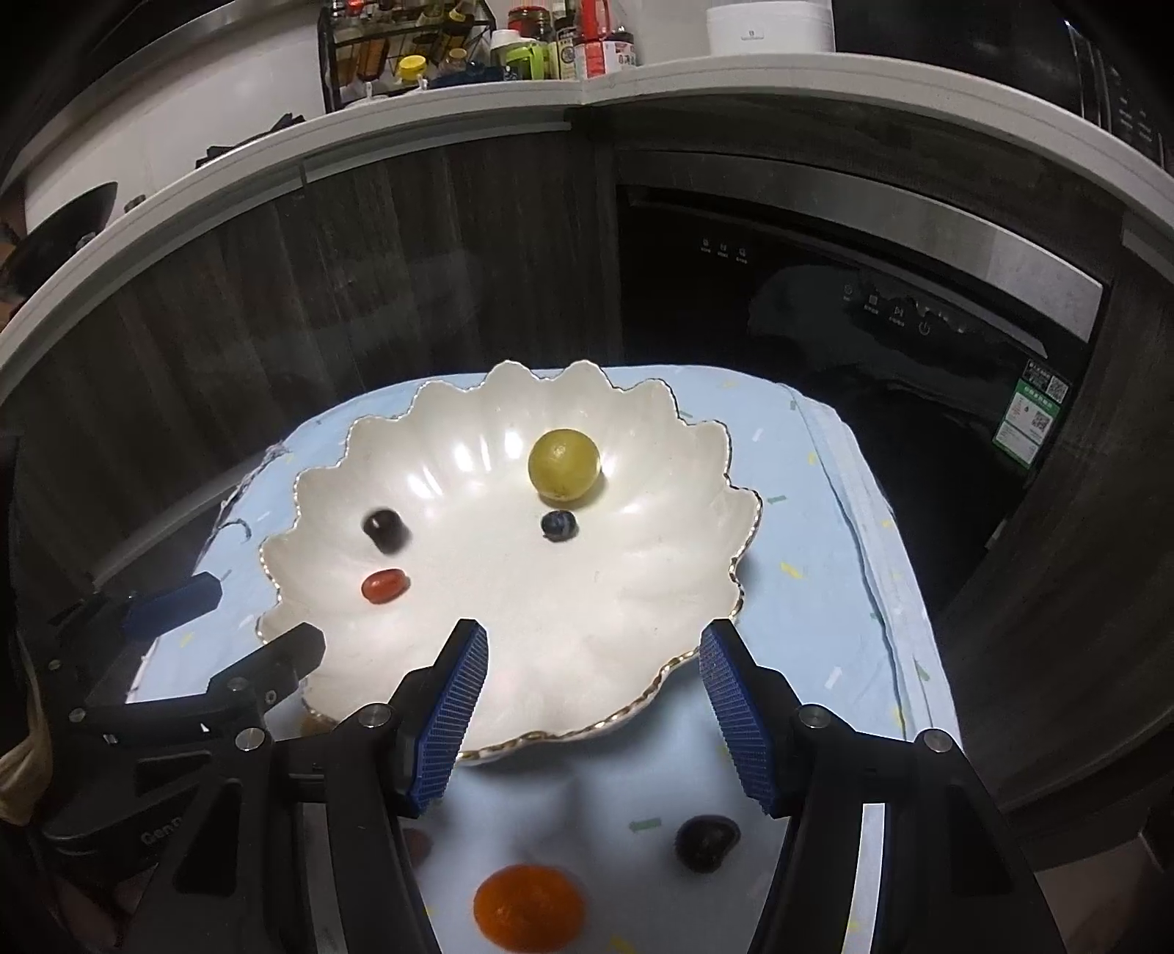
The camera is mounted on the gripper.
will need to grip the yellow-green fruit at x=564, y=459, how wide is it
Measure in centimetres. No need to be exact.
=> 5
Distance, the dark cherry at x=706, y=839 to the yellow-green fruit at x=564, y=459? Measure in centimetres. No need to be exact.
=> 23
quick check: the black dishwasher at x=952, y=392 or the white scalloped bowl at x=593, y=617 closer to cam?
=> white scalloped bowl
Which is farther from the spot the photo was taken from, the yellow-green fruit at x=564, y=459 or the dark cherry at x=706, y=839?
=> yellow-green fruit
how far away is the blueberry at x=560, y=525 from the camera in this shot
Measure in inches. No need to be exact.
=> 11
